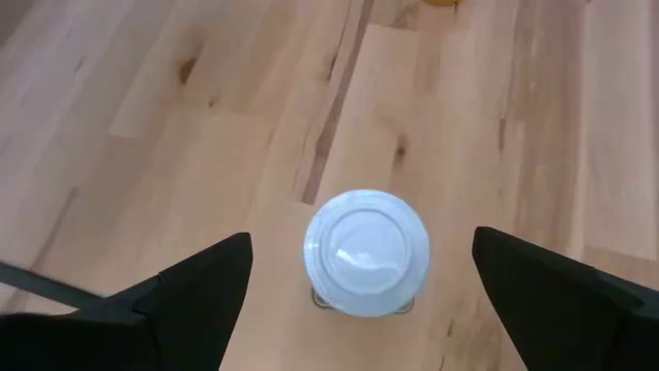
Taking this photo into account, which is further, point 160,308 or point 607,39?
point 607,39

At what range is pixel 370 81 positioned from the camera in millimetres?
265

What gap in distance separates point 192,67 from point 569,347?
0.299 metres

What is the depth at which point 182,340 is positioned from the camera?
0.235 feet

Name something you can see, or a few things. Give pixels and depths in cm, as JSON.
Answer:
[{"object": "white-lidded sesame jar", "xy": [367, 250], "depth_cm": 11.6}, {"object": "worktop", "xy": [206, 134], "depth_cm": 25.6}]

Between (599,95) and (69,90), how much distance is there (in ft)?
1.392

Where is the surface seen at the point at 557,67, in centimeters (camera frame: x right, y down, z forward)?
(17.9, -9.6, 26.2)

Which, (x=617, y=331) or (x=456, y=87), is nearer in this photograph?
(x=617, y=331)

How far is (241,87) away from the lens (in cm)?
26.9

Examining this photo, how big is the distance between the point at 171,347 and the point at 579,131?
0.288 meters

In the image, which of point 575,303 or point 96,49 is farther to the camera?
point 96,49

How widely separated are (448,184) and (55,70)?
33.7cm

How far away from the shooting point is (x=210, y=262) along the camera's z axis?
0.272 feet

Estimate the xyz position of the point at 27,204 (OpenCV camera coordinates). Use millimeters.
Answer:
(-225, 11, 244)

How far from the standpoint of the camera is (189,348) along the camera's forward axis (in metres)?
0.074

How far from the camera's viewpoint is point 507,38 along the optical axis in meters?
0.273

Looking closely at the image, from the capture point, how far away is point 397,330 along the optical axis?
20.7 cm

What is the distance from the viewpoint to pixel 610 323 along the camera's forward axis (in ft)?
0.199
